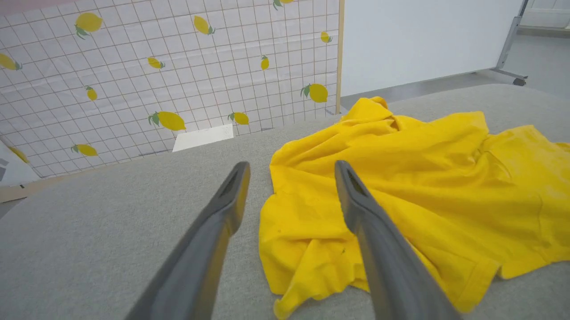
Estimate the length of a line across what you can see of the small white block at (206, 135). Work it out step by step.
Actual span ≈ 21.9 cm
Opposite edges: (174, 143), (233, 129)
Apparent span = √((233 − 174)² + (143 − 129)²) = 61 px
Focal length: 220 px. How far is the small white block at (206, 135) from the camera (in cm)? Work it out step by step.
Depth = focal length × actual span / apparent span = 220 × 21.9 / 61 = 79.0 cm
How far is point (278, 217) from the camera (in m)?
0.21
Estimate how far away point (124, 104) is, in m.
0.74
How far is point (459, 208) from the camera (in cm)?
19.4
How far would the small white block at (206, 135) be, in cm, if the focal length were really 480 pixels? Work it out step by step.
Depth = focal length × actual span / apparent span = 480 × 21.9 / 61 = 172.3 cm
